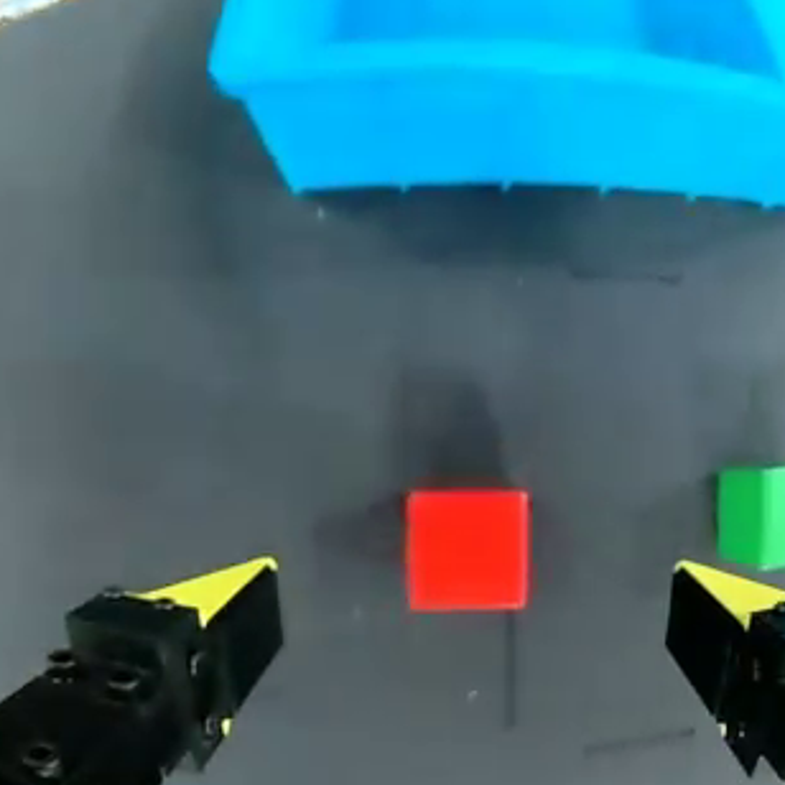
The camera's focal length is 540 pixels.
Q: Hey, how wide's the red cube near (467, 544)? [m] A rough figure will do. Leave out the unit.
A: 0.03
Q: What's the range from the camera to the blue plastic box near (569, 19)? [m] A rough figure will do. Leave out the unit.
A: 0.19
Q: Give the depth of the green cube near (778, 513) relative to the camera. [m] A rough figure will do. Leave out the unit.
A: 0.14
